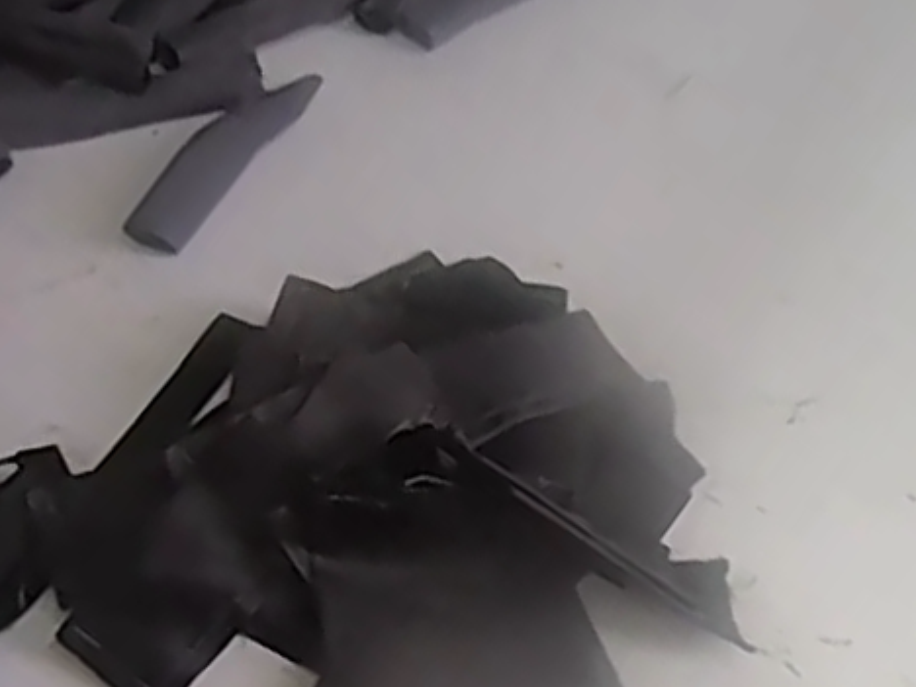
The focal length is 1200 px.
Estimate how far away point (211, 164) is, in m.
0.625
